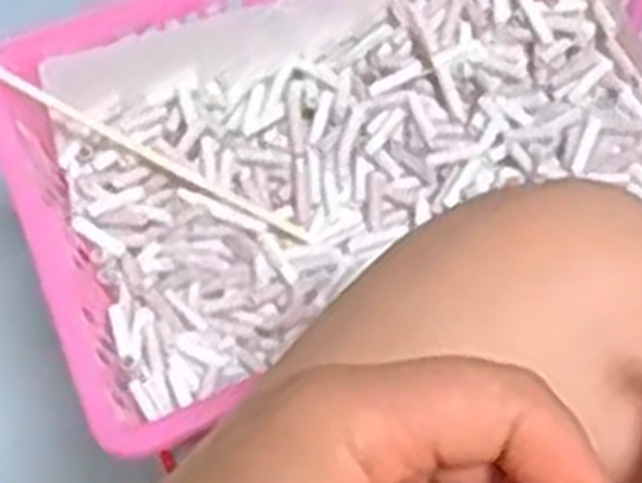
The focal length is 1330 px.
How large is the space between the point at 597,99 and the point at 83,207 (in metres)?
0.259

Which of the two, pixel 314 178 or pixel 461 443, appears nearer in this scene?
pixel 461 443

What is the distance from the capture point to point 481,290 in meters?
0.409

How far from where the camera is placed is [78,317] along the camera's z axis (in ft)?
1.898

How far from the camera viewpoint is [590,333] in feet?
1.275

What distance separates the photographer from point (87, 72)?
2.104 ft

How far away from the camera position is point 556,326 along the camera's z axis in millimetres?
392

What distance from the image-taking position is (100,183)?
648mm

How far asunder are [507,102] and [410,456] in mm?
414

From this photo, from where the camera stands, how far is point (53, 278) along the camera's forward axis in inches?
22.73

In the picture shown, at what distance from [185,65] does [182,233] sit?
8.4 centimetres

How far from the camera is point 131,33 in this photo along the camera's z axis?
63.8 cm

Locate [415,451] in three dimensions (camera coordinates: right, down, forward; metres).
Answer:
(0.020, 0.043, 0.276)

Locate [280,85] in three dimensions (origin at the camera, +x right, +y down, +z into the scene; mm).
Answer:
(-21, -80, 681)

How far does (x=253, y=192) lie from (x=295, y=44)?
3.09 inches

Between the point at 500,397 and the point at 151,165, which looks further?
the point at 151,165

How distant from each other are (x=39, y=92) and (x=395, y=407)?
0.403 m

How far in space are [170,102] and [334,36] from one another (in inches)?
3.53

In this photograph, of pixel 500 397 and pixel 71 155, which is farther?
pixel 71 155

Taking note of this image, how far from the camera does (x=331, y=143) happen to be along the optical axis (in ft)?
2.196

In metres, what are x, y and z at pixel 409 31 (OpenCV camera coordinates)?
(0.045, -0.107, 0.675)
